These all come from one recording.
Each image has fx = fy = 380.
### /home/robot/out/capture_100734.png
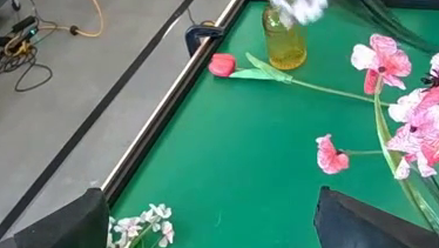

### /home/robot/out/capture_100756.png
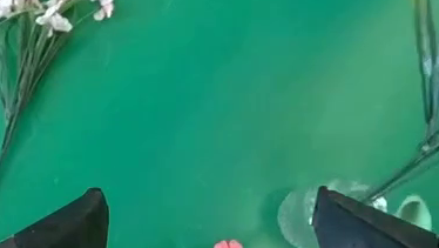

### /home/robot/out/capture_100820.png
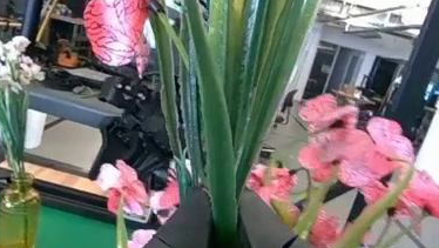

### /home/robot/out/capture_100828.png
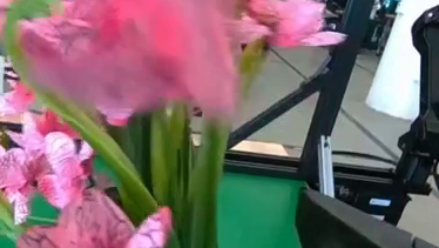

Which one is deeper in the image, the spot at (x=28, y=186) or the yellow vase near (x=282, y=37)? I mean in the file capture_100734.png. spot at (x=28, y=186)
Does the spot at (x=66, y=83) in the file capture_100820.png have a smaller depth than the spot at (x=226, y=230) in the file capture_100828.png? no
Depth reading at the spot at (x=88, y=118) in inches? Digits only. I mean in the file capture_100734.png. 78.6
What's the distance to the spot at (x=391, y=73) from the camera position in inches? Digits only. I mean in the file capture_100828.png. 167.9
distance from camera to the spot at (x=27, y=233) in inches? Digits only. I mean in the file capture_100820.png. 21.5
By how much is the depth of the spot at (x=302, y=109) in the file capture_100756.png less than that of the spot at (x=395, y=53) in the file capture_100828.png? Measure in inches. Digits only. 148.0
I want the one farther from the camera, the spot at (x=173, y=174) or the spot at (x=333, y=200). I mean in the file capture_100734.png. spot at (x=173, y=174)
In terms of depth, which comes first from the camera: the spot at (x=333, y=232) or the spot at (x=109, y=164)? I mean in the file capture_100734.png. spot at (x=333, y=232)
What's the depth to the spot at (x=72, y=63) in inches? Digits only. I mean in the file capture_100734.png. 93.2
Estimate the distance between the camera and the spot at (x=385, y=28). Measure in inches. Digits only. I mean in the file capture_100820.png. 179.0
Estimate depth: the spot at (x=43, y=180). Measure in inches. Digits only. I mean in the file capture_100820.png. 31.1
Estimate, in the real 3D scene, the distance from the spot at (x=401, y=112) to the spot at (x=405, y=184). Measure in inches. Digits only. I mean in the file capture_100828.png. 149.4
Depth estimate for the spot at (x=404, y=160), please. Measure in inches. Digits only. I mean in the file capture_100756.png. 16.7
